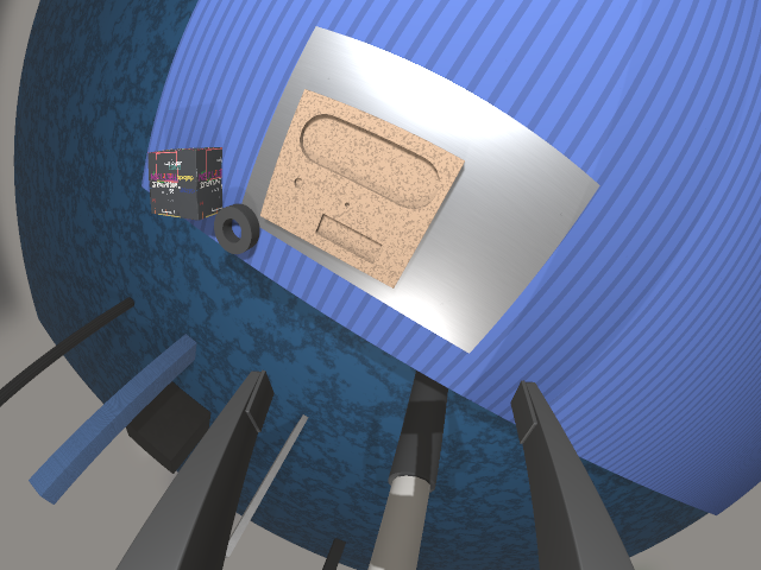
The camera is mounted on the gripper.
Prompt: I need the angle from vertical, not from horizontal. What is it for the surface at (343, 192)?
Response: ~90°.

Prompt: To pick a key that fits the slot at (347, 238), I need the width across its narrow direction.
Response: ~1.0 inches.

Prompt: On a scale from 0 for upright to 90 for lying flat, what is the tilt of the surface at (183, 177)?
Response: ~90°.

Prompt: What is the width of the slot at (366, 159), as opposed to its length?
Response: ~2.1 inches.

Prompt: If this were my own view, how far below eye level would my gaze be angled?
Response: ~62°.

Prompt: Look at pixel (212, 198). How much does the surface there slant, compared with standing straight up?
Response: ~0°.

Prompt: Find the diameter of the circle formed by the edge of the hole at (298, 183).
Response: ~0.5 inches.

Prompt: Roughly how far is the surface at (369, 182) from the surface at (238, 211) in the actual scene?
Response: ~6.5 inches.

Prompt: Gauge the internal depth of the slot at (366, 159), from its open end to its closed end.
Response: ~0.3 inches.

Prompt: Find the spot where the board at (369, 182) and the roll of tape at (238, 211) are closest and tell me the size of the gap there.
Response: ~0.7 inches.

